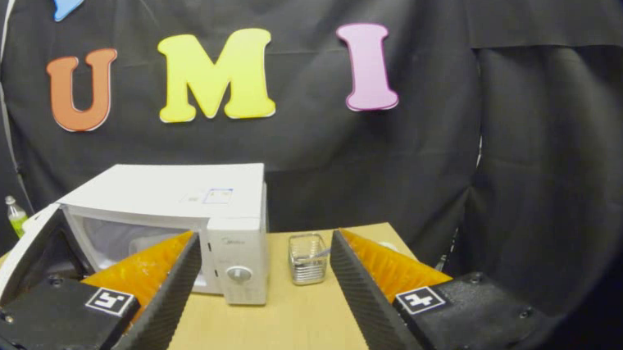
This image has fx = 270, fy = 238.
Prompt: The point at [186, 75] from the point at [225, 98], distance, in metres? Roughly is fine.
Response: 0.15 m

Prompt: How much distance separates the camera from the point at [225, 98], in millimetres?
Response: 735 mm

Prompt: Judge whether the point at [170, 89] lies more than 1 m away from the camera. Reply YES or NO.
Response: NO

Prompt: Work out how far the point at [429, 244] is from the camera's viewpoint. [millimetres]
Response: 1044 mm

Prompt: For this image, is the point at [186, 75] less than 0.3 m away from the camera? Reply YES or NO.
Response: NO

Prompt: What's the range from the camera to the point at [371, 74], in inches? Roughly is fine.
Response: 30 in

